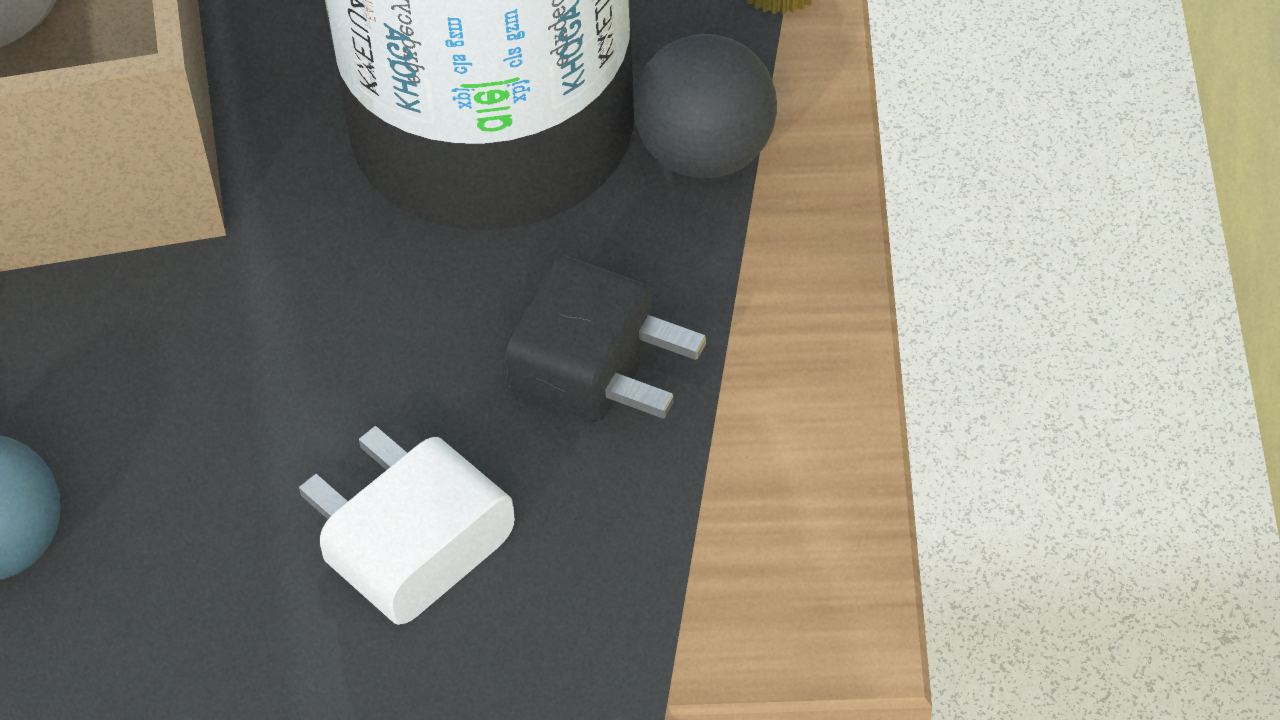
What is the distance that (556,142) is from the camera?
2.624 feet

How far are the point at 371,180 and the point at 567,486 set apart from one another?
0.412ft

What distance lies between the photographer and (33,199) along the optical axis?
0.796 m

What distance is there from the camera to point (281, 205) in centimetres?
83.1

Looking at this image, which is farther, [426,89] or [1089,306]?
[1089,306]

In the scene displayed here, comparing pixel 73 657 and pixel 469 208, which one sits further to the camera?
pixel 469 208

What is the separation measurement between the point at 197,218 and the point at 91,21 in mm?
97

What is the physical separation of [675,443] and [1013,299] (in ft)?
2.978

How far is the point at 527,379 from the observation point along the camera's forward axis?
775 millimetres

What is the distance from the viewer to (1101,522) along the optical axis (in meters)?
1.562

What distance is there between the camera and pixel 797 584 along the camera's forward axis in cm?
74.8

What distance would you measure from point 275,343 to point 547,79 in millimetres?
112

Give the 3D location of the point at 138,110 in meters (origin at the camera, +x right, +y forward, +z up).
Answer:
(-0.141, 0.774, 0.070)

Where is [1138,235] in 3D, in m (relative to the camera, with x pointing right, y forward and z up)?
(0.304, 1.682, 0.076)

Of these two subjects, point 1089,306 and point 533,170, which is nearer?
point 533,170

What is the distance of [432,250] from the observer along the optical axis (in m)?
0.819

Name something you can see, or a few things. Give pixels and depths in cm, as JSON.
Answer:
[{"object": "ball", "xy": [705, 106], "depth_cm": 79.9}]

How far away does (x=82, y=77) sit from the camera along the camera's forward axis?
763 millimetres
